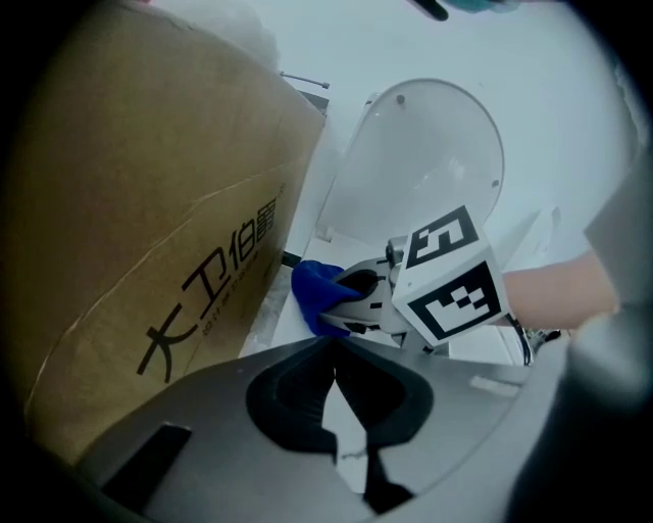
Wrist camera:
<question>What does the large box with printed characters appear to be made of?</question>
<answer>It appears to be made of cardboard.</answer>
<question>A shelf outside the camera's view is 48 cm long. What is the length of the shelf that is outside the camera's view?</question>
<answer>48 cm</answer>
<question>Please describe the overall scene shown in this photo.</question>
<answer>A gripper carrying a cube with black-and-white square markers holds a blue item in front of a white fixture with a raised, rounded lid. A large brown box with dark printed characters stands on the left, and part of a person's arm is visible on the right. The edges of the view are dark, and part of another gripper appears at the bottom.</answer>
<question>For the spot at (381, 241) and the toilet lid @ (430, 164), which is farther from the camera?</question>
<answer>In this photo, of the spot at (381, 241) and the toilet lid @ (430, 164), the more distant one is the spot at (381, 241).</answer>
